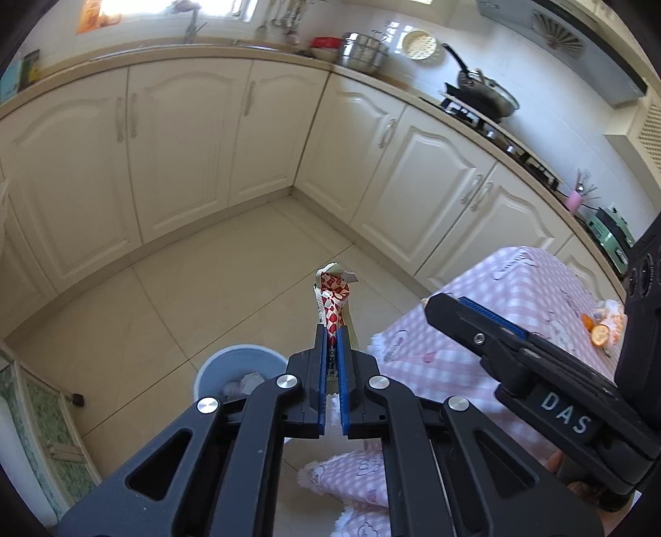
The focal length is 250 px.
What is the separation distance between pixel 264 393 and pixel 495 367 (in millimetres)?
80

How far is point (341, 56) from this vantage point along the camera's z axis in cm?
106.7

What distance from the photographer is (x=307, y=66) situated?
2.593ft

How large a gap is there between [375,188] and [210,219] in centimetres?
75.2

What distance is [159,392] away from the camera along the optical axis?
0.578 m

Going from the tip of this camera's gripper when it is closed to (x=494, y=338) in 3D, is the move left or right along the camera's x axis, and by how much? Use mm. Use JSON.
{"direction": "right", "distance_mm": 67}

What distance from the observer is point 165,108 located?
51.8 cm

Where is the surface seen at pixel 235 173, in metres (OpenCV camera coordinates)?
(-0.400, -0.404, 0.972)

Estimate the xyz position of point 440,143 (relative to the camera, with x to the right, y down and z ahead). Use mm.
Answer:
(411, -472, 812)

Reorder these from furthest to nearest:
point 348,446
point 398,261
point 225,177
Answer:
point 398,261 > point 225,177 > point 348,446

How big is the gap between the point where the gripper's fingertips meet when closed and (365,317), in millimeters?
928

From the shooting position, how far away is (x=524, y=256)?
299 mm

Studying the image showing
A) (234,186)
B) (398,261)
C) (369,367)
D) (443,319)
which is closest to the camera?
(369,367)

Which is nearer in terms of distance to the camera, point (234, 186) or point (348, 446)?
point (348, 446)

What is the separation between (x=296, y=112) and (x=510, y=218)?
98.0 centimetres

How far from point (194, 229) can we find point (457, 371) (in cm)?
108.5

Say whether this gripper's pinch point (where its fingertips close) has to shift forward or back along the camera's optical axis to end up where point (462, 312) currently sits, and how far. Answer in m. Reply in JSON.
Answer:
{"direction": "back", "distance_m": 0.020}

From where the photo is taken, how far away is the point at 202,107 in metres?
0.622

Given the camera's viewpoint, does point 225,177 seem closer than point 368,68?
Yes

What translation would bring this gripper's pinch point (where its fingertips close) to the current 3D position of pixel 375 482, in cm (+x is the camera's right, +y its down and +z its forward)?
(7.0, 29.8, 15.9)

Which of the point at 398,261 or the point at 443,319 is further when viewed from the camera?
the point at 398,261

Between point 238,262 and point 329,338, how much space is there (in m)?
0.960

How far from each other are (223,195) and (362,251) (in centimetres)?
72.3

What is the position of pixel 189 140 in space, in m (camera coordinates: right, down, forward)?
(-0.470, -0.429, 0.677)

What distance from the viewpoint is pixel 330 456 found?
24.41 inches

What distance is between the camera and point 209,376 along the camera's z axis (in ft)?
1.603

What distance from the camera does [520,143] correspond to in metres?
0.712
